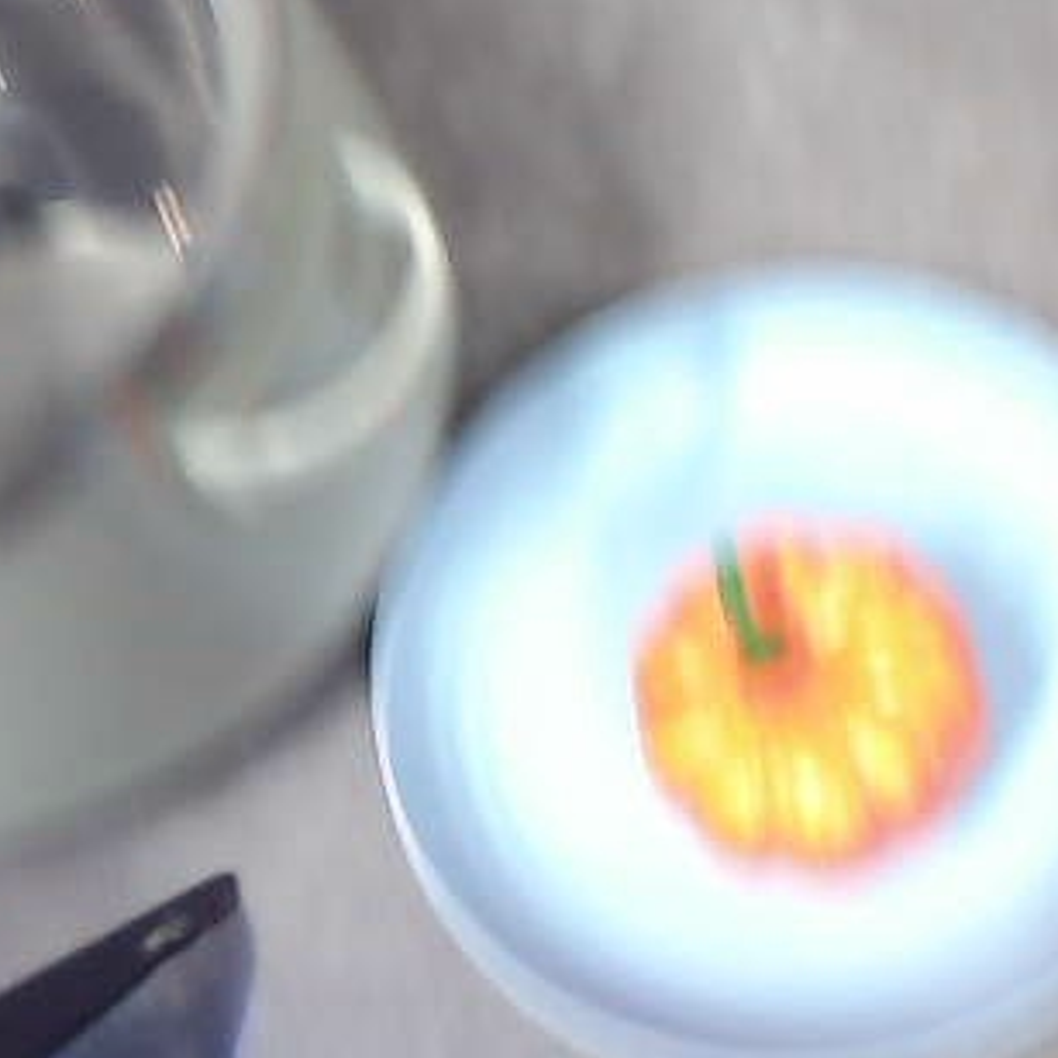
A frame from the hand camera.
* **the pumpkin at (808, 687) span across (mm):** 73
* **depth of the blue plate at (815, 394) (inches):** 15.9
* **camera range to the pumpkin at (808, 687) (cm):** 32.5
